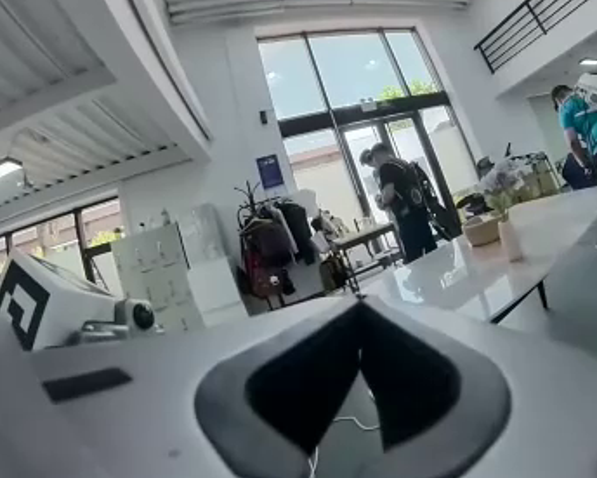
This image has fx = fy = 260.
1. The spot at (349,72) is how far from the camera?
13.4 ft
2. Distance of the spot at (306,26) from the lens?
12.5 ft
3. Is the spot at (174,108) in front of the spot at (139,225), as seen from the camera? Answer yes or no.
yes
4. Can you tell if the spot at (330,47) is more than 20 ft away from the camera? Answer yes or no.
no
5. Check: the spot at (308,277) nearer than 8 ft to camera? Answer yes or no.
no
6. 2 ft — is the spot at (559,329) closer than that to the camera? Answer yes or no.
no
